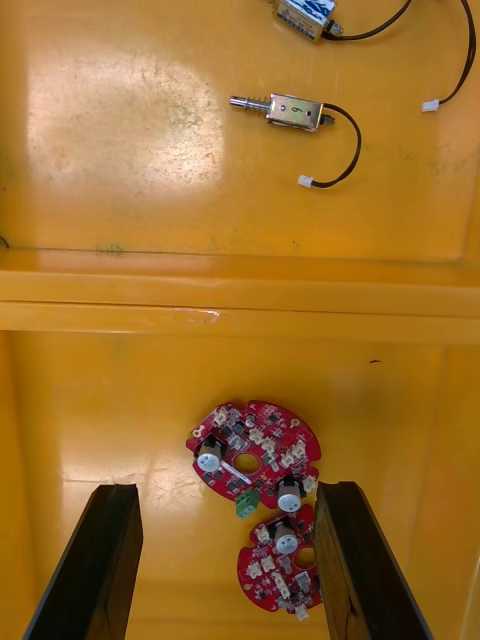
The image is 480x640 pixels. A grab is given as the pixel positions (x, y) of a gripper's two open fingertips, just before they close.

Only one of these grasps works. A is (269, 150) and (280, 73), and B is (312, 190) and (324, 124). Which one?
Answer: A

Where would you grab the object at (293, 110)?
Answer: [[265, 143], [281, 77]]

